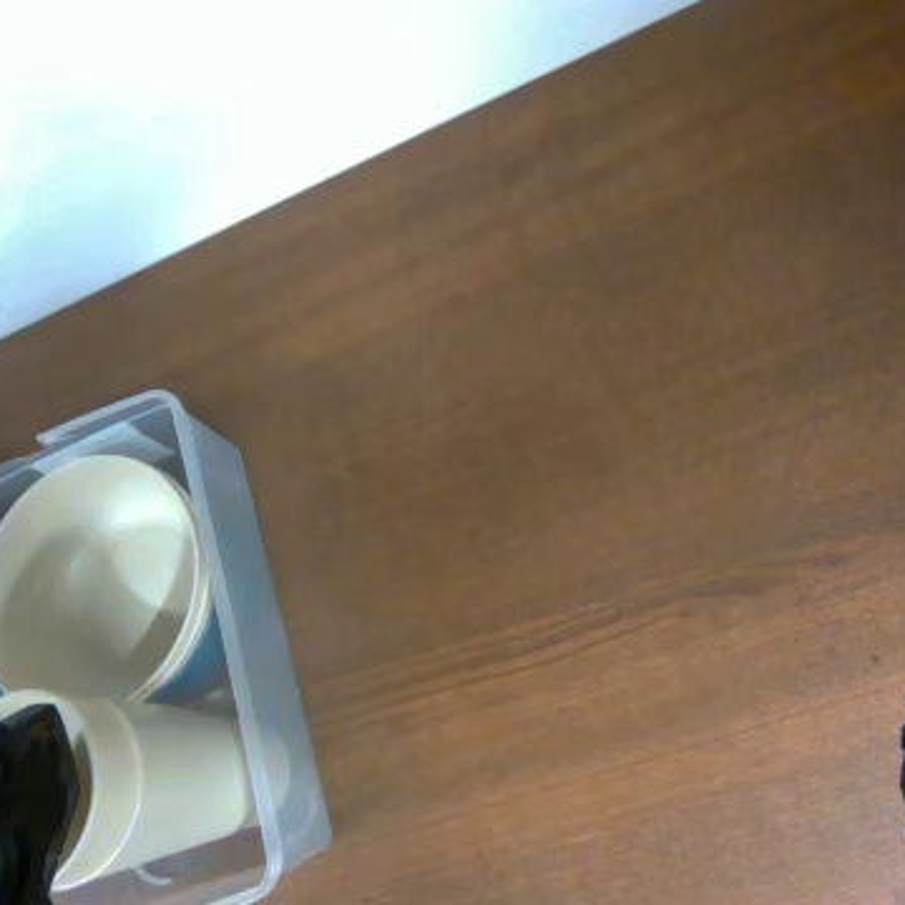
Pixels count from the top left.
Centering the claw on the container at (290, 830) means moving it 10 centimeters left and 33 centimeters down.
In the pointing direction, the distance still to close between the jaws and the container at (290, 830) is 26 centimeters.
